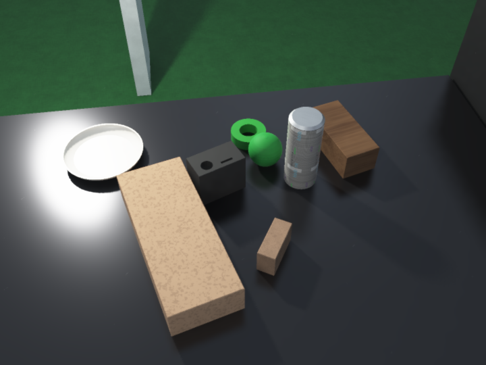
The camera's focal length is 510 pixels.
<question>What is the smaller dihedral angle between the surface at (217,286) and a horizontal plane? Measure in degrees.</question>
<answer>0 deg.</answer>
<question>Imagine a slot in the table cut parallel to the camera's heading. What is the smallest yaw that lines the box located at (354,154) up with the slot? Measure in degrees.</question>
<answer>23 deg.</answer>
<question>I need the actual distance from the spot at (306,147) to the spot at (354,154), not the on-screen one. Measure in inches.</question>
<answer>4.1 inches.</answer>
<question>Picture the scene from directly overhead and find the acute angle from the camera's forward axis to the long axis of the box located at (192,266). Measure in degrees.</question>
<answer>23 deg.</answer>
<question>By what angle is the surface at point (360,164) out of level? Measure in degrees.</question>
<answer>90 deg.</answer>
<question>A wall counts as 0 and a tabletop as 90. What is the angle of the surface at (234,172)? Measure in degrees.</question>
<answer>0 deg.</answer>
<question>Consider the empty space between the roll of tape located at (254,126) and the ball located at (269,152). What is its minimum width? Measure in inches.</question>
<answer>0.3 inches.</answer>
